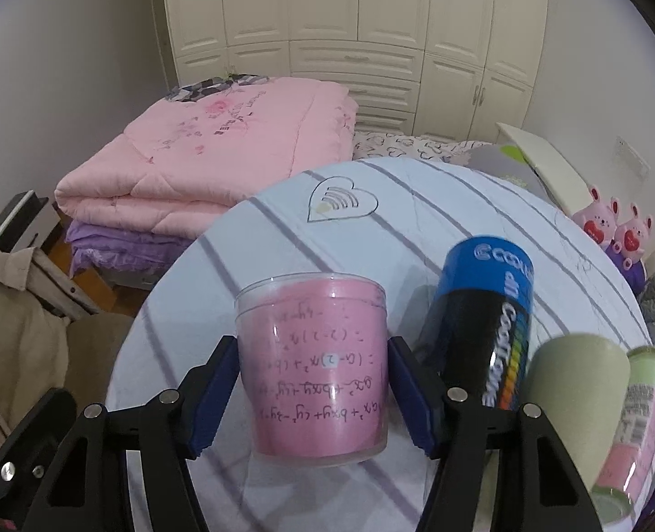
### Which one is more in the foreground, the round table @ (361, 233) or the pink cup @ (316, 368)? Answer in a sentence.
Of the round table @ (361, 233) and the pink cup @ (316, 368), nearest the camera position is the pink cup.

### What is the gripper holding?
It has a pink cup between its jaws.

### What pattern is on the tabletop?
It has dark grey stripes on a white surface.

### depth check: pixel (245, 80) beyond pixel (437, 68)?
No.

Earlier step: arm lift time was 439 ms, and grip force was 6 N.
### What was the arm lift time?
439 ms

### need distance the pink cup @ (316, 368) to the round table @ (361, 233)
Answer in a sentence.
The estimated distance from the round table @ (361, 233) to the pink cup @ (316, 368) is 14.8 cm.

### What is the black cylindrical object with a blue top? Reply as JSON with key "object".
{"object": "can"}

